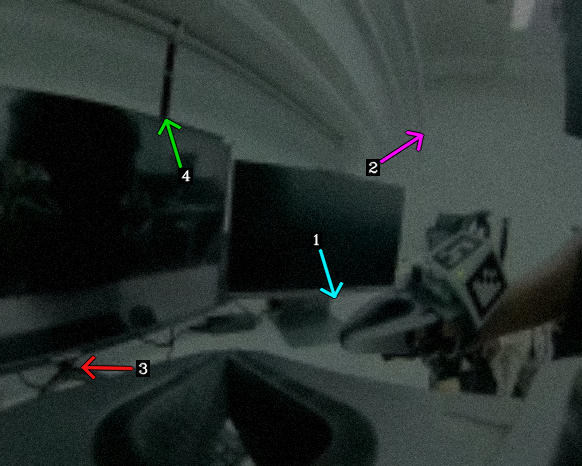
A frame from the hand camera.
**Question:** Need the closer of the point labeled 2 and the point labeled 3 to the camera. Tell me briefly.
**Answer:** the point labeled 3

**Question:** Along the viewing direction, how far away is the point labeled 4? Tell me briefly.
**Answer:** Maybe 30.1 cm.

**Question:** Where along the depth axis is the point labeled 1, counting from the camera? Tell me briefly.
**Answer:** Roughly 92.5 cm.

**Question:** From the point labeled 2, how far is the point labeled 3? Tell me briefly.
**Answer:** Just about 336.5 cm.

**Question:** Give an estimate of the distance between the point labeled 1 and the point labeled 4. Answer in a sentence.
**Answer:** My estimate is 84.0 cm.

